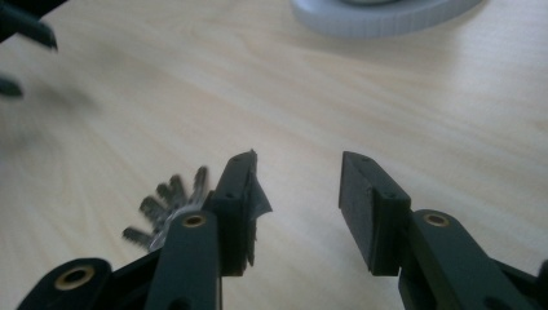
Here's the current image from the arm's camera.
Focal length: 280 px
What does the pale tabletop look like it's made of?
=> Wood or wood-look laminate
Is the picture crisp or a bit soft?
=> A bit soft and blurry
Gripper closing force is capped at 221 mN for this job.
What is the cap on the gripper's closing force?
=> 221 mN
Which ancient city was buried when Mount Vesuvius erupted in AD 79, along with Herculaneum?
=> Pompeii was buried in that eruption.
I need to know: is the spot at 171,204 over 30 cm from the camera? (yes/no)
=> No.
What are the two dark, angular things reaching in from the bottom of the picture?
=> They are the jaws of the gripper.
